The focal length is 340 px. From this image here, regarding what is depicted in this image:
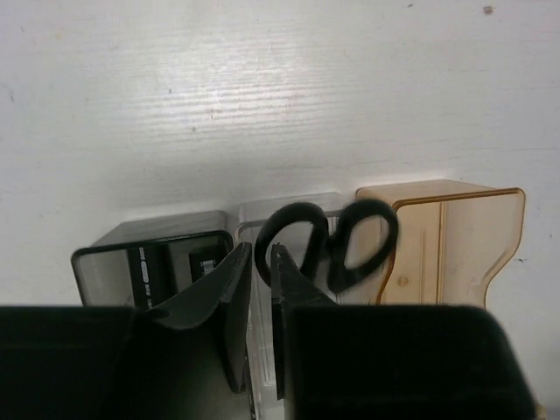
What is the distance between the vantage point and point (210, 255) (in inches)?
9.09

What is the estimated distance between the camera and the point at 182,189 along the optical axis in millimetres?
231

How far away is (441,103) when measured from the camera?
0.24 metres

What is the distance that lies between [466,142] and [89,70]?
25.7cm

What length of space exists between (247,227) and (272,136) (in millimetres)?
64

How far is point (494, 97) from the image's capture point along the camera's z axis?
0.24 m

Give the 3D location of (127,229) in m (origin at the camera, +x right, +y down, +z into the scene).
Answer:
(-0.089, 0.010, 0.208)

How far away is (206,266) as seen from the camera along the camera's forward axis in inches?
9.11

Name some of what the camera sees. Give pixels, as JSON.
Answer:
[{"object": "scissors", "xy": [378, 219]}]

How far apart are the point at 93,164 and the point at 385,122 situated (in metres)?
0.20

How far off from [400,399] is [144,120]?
224 mm

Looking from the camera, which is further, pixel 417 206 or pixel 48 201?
pixel 417 206

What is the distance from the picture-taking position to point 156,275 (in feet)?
0.74

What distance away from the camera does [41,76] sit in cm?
20.5

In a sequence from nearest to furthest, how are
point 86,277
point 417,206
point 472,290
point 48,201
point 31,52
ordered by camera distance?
point 86,277 < point 31,52 < point 48,201 < point 417,206 < point 472,290

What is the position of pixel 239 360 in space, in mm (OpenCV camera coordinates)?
(-11, 46, 107)

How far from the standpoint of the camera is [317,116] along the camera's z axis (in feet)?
0.76
